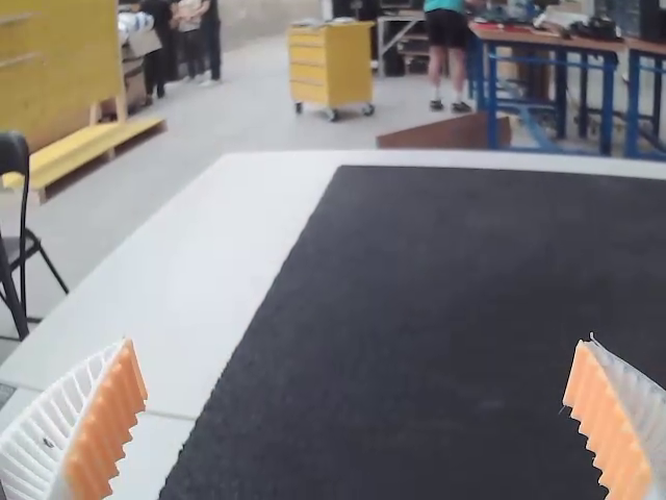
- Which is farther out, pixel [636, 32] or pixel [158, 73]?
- Pixel [158, 73] sits farther back.
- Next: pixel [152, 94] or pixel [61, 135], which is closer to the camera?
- That's pixel [61, 135].
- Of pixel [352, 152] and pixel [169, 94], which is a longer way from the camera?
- Pixel [169, 94].
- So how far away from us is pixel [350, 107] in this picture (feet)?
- Pixel [350, 107] sits about 15.6 feet away.
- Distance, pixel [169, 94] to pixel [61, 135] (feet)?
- Somewhere around 8.4 feet.
